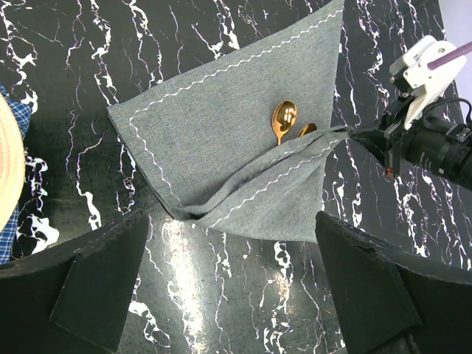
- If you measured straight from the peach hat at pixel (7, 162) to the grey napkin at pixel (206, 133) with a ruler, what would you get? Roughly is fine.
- About 236 millimeters
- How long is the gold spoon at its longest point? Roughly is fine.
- About 51 millimeters
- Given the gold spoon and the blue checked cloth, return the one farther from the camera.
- The gold spoon
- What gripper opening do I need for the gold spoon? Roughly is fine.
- About 36 millimeters
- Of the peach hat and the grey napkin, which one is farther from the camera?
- The grey napkin
